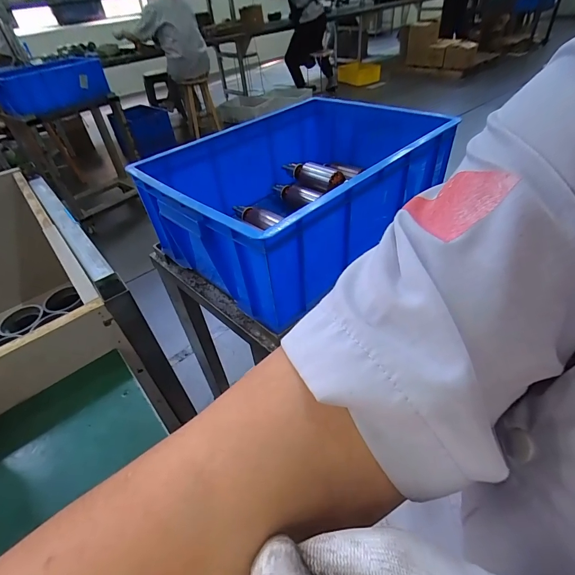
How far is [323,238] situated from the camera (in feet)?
1.526

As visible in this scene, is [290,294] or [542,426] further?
[290,294]

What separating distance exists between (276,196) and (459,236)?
2.208ft

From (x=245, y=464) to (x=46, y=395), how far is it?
38.4 centimetres

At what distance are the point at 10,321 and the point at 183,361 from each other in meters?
0.707

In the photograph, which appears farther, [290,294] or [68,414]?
[290,294]

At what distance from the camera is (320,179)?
0.690 meters

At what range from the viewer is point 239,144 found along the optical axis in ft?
2.272

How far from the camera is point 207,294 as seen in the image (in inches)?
22.54

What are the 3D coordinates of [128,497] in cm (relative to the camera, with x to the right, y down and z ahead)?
(-4.7, 6.2, 10.0)

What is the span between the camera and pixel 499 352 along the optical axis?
0.397 ft

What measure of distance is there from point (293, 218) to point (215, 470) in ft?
1.031

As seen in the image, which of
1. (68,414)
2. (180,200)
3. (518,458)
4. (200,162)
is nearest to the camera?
(518,458)

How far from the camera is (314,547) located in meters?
0.098

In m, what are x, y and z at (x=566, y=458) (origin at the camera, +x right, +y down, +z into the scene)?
(0.108, 0.066, 0.133)

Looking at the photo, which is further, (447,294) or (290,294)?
(290,294)

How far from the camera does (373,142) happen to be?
85.9cm

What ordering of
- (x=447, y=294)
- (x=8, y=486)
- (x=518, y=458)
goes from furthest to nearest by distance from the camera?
(x=8, y=486)
(x=518, y=458)
(x=447, y=294)

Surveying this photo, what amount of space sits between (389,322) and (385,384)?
24 millimetres

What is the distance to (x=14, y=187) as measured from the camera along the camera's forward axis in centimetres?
74.4

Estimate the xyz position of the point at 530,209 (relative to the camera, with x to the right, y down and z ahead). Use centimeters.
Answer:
(9.0, -2.9, 12.6)

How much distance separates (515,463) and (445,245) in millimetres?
106

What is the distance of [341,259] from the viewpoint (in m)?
0.538
